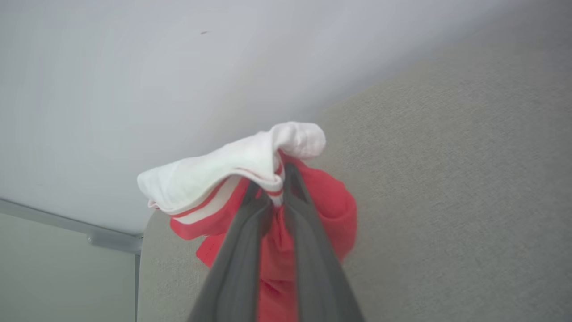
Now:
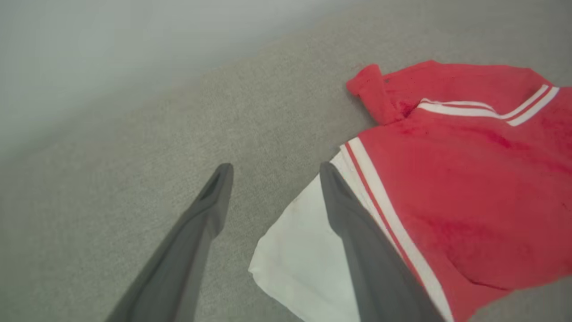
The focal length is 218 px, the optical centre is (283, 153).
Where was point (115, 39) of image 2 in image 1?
[275, 90]
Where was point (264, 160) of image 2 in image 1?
[391, 148]
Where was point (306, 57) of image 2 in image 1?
[411, 83]
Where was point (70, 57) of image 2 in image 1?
[249, 103]
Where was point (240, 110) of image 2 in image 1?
[368, 120]
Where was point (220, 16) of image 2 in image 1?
[338, 69]
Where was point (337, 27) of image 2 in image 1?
[431, 62]
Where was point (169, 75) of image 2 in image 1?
[299, 113]
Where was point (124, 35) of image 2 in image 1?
[280, 88]
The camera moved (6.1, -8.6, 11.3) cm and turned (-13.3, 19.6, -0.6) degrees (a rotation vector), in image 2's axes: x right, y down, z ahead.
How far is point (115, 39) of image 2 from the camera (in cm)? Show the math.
Same point in image 1: (275, 90)
Lens distortion: too large to triangulate
Estimated depth ≈ 28.7 cm
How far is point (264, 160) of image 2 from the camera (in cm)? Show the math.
Same point in image 1: (391, 148)
Lens distortion: small
Corrected for the turn = (391, 148) rotated by (13.3, -19.6, 0.6) degrees = (311, 100)
Parallax in y = 100 - 160 = -60 px
Pixels from centre = 100 - 153 = -53 px
Depth = (focal length × move down - pixels from centre × move ahead) / parallax = (218 × (-8.6) - (-53) × 11.3) / (-60) = (-1874.8 - (-598.9)) / (-60) = -1275.9 / (-60) = 21.3 cm
